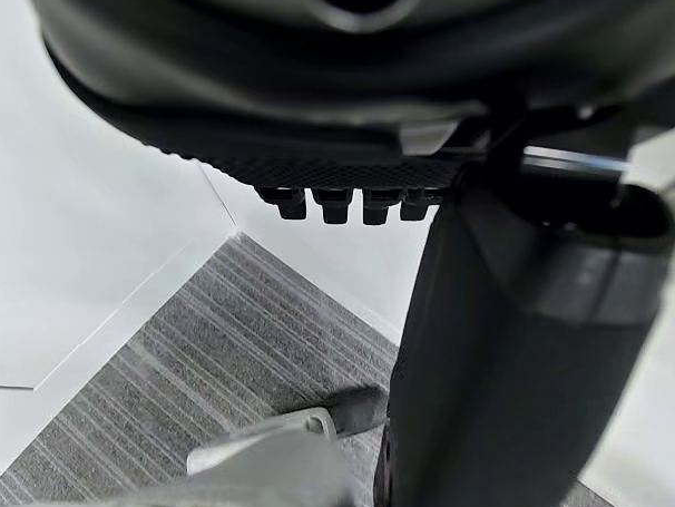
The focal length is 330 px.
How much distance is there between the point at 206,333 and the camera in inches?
23.82

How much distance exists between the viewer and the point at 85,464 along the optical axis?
21.06 inches

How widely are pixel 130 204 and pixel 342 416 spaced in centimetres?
43.7

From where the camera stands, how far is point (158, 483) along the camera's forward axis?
0.52 meters

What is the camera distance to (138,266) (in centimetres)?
50.7

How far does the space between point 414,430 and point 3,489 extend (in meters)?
0.80

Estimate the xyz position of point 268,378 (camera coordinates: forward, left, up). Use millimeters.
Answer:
(578, 121, -220)

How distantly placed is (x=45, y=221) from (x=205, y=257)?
293 mm

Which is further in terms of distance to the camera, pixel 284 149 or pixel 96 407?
pixel 96 407

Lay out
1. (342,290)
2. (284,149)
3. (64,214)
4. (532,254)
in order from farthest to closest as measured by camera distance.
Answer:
(342,290) → (64,214) → (284,149) → (532,254)

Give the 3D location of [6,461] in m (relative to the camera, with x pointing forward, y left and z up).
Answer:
(0.514, 0.527, -0.331)

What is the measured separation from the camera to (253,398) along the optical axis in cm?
56.8

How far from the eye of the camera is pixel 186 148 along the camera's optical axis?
63mm

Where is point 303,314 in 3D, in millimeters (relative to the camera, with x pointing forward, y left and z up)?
(615, 63, -114)

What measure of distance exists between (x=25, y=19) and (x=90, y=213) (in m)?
0.19

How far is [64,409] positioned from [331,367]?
45.3 centimetres

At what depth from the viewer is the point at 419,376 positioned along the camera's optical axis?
0.189ft

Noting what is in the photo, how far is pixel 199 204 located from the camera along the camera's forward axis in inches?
21.18

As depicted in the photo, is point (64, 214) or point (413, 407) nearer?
point (413, 407)

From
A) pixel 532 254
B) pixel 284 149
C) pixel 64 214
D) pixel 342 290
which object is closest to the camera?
pixel 532 254

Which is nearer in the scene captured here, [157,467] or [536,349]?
[536,349]

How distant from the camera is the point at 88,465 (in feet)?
1.75

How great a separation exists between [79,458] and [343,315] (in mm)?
491
